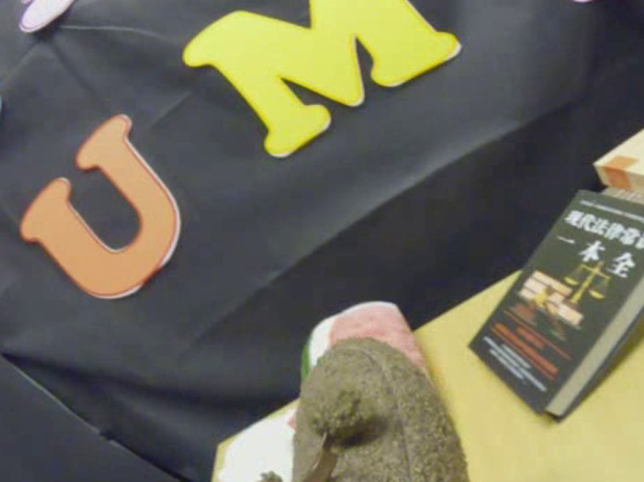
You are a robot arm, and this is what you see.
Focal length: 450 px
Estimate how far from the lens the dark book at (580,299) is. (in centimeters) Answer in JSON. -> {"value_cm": 41.7}
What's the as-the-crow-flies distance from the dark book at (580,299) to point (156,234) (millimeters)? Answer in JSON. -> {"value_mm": 684}
